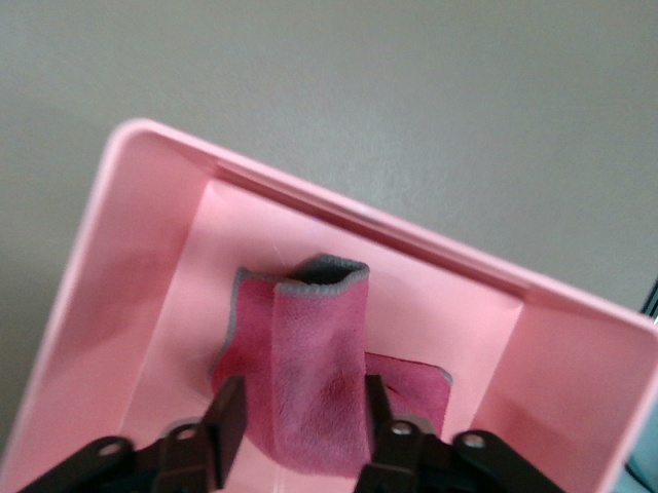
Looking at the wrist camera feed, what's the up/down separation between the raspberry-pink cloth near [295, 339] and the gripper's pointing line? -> 1.6 centimeters up relative to the gripper axis.
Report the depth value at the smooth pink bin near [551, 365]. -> The camera is 21.9 centimeters from the smooth pink bin near [551, 365].
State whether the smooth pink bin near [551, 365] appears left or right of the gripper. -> Pretty sure it's right.
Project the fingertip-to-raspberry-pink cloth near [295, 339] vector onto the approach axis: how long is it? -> The raspberry-pink cloth near [295, 339]: 1.9 centimeters.
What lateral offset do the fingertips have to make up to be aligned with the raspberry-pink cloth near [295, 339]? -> Roughly 0.5 centimeters left for the raspberry-pink cloth near [295, 339].
